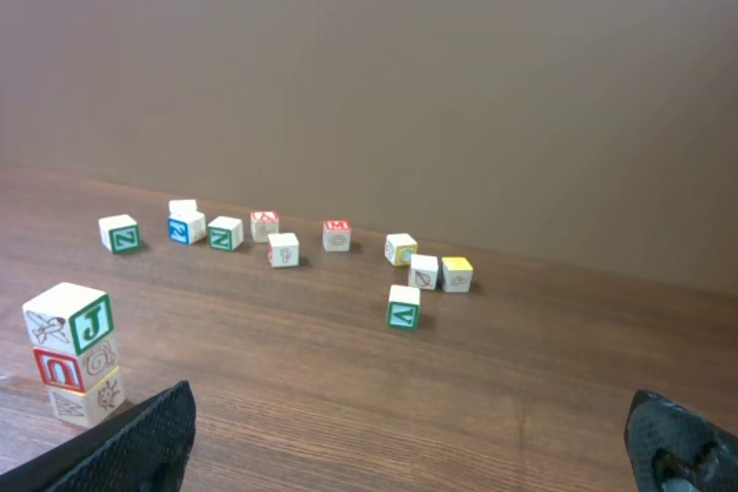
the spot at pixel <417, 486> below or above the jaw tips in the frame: below
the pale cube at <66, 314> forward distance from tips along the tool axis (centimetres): 14
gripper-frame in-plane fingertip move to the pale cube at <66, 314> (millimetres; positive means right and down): (-199, 71)
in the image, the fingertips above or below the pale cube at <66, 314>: below
